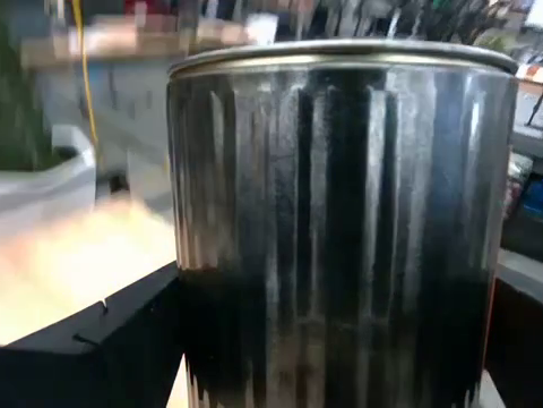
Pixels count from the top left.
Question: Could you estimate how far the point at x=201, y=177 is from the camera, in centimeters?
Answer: Approx. 7.0 centimeters

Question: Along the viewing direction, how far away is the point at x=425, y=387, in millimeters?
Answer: Approx. 68 millimeters

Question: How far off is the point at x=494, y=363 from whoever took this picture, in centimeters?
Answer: Approx. 8.2 centimeters

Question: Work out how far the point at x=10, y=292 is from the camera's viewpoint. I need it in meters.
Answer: Approx. 0.254 meters

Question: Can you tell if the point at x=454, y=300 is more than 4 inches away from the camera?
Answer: No

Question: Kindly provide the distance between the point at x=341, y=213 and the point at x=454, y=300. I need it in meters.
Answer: Approx. 0.029 meters

